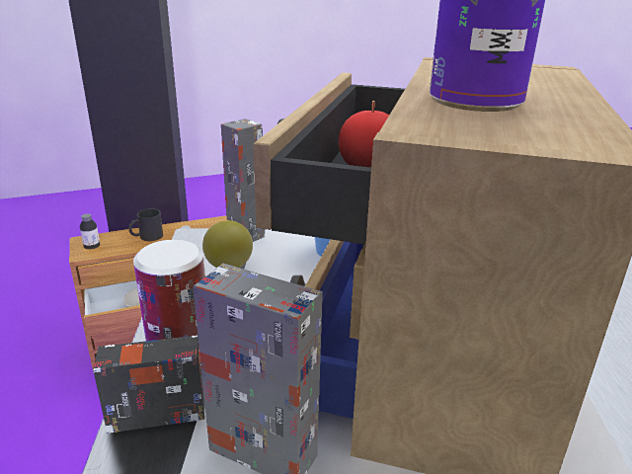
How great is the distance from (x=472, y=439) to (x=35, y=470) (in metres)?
1.531

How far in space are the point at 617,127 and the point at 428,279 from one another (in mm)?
167

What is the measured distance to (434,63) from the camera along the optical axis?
41.5 cm

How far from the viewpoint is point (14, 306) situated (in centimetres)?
223.5

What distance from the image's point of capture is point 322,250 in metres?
0.759

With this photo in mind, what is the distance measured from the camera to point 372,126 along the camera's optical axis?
1.599 feet

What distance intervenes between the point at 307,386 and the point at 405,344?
79 millimetres

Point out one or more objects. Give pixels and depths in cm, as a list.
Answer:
- ball [227,244]: 69.0 cm
- can [168,287]: 50.6 cm
- box [149,383]: 46.4 cm

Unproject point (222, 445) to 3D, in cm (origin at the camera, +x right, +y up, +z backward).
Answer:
(-7.8, -17.5, -45.3)

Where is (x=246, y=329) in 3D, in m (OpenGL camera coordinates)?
(-0.049, -0.065, -0.381)

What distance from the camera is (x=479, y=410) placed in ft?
1.329

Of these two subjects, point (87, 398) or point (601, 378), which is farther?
point (87, 398)

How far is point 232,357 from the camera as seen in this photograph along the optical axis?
40.1 cm

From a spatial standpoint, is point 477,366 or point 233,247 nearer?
point 477,366

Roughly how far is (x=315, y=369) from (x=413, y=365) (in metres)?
0.073

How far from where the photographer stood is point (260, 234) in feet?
2.651

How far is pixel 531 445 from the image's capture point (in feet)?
1.334
